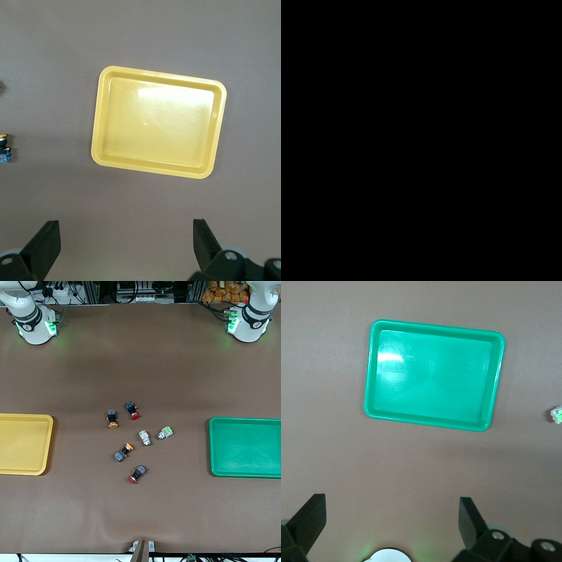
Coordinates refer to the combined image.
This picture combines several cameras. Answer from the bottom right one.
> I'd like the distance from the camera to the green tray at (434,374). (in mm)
Looks like 603 millimeters.
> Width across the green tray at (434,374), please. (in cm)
Probably around 33.7 centimeters.
